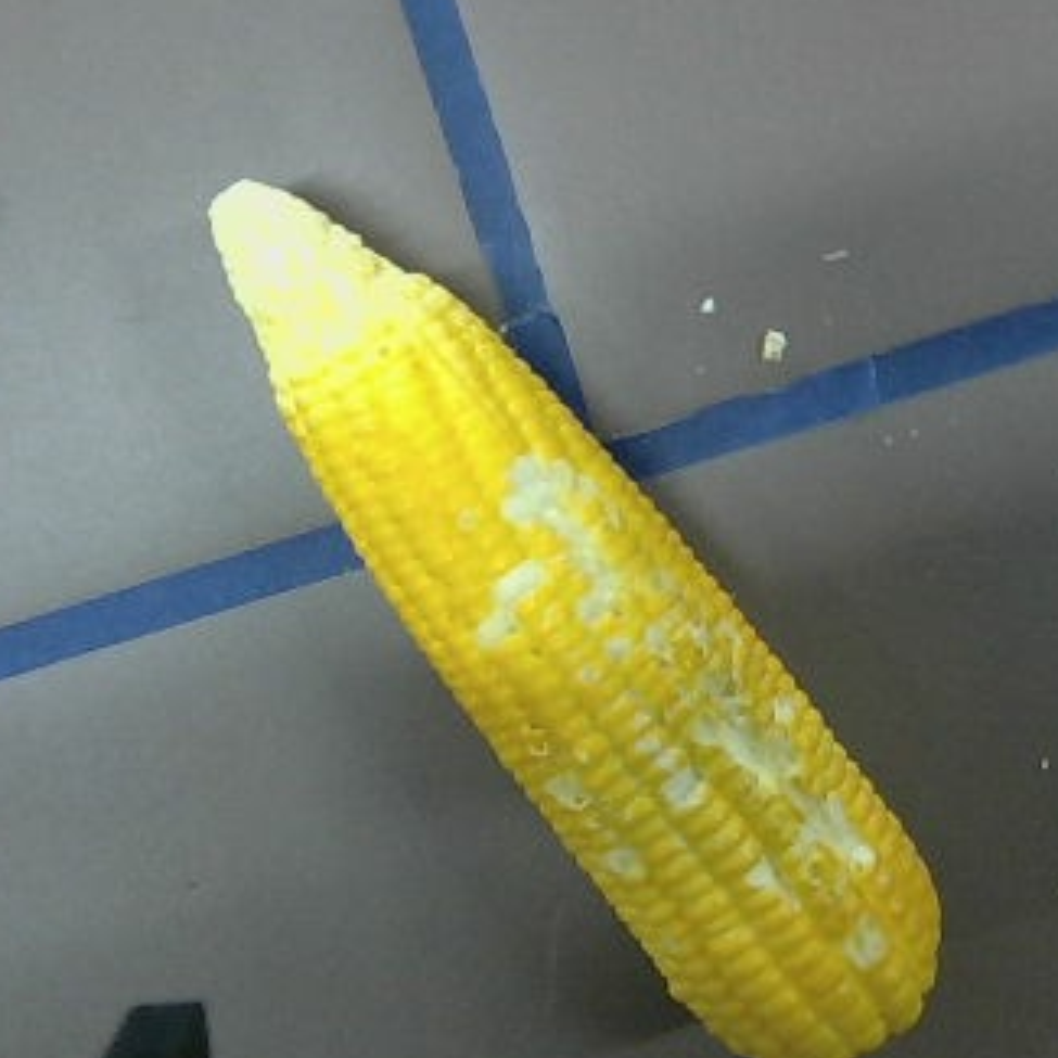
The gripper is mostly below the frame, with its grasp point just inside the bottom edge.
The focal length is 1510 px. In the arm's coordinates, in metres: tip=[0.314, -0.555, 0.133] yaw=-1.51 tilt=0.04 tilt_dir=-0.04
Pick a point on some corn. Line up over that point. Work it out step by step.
Corn: pixel (613, 675)
Spot straight below the gripper: (617, 796)
Error right in the image ≈ -0.001 m
Error up in the image ≈ 0.020 m
Image right, in the arm's axes = (cos(yaw), sin(yaw)) = (cos(-1.51), sin(-1.51)) = (0.061, -0.998)
Image up, in the arm's axes = (-sin(yaw), cos(yaw)) = (0.998, 0.061)
Move = error right × image right + error up × image up = -0.001 × (0.061, -0.998) + 0.020 × (0.998, 0.061) = (0.020, 0.002) m
Goal = tip + move = (0.314, -0.555) + (0.020, 0.002) = (0.334, -0.553) m
Length of the move = √(0.020² + 0.002²) = 0.02010 m
Lined up before moving (within 0.02 m)? 0.02010 ≥ 0.02, so no
